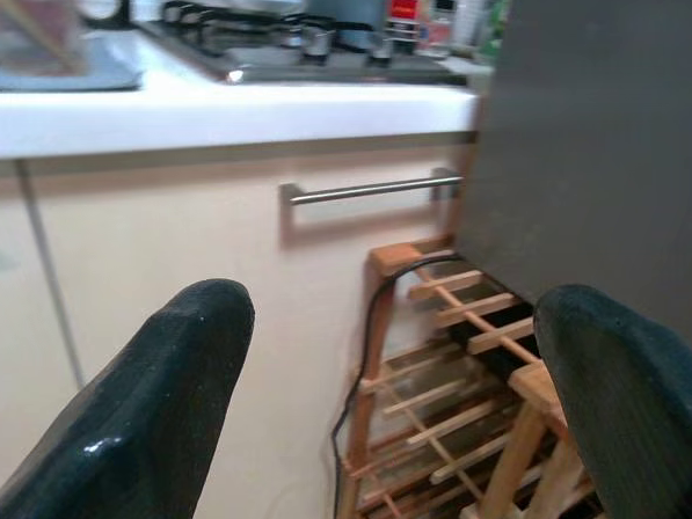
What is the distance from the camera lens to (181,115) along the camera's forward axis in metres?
0.357

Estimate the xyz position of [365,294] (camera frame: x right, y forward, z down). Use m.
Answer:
(0.023, 0.554, 0.042)

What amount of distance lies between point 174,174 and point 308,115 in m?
0.121

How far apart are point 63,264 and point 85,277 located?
2.0 cm

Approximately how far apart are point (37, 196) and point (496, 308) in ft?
1.324

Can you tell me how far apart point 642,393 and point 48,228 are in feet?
1.312

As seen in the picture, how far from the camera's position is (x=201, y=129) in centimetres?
36.6

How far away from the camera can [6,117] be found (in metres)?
0.308

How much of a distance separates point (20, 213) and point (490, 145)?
39.7cm

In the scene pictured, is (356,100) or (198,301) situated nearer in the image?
(198,301)

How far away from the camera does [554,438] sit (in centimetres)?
37.1

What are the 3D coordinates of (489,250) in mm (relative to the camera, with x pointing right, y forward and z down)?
(146, 479, -8)

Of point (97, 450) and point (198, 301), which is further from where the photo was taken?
point (198, 301)

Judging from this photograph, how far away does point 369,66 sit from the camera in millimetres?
475

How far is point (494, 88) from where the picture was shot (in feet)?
1.426

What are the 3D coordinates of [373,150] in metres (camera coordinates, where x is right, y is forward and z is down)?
(0.027, 0.459, -0.106)

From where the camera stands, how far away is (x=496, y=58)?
42.6 centimetres

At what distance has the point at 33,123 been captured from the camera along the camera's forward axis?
0.315 m

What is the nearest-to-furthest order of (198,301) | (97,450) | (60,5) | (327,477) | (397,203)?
1. (97,450)
2. (198,301)
3. (60,5)
4. (397,203)
5. (327,477)

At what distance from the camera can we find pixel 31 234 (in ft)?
1.171

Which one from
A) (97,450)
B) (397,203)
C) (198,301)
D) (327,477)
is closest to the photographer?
(97,450)

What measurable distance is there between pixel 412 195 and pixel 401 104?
10.4cm

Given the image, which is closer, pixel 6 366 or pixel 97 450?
pixel 97 450
